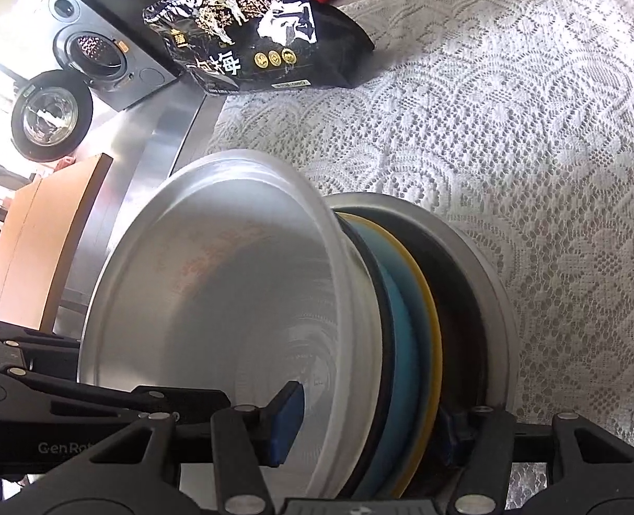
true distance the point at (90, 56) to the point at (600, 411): 222 cm
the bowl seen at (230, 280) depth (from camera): 16 cm
